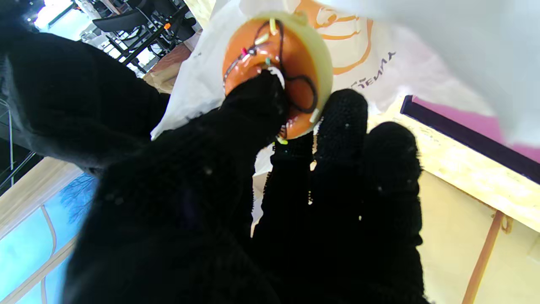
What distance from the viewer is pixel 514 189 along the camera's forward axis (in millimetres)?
293

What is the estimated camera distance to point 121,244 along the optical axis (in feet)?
0.169

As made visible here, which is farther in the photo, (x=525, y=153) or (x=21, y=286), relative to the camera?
(x=21, y=286)

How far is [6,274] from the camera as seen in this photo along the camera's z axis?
2.130ft

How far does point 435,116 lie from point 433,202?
0.844ft

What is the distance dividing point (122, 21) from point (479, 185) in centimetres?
257.5

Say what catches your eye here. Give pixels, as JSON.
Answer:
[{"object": "bag", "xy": [371, 51]}, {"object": "donut", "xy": [279, 70]}]

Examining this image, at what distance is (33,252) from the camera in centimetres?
66.5

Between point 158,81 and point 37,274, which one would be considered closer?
point 37,274

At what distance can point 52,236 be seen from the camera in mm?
677

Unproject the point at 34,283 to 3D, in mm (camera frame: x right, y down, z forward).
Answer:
(-612, 336, 591)

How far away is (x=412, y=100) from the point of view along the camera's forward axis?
22.4 cm

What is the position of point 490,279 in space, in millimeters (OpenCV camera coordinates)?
(333, 185, 337)

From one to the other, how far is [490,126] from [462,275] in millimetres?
277

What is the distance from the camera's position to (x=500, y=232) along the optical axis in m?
0.353

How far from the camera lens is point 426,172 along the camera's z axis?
416 mm

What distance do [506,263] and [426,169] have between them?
0.171m

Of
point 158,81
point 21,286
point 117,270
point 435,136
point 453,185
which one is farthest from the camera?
point 158,81
